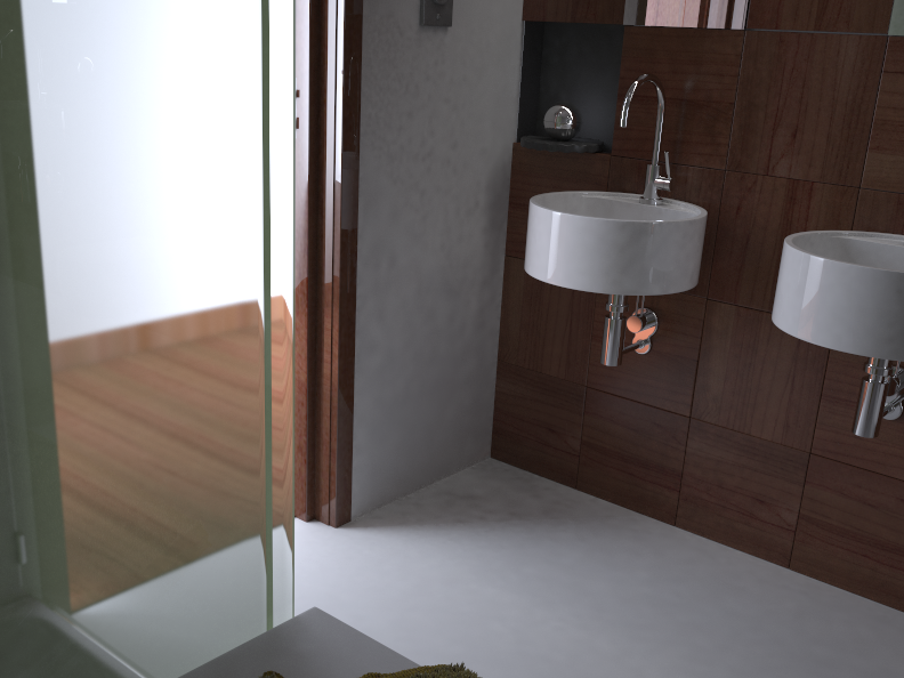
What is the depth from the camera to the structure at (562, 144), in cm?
270.6
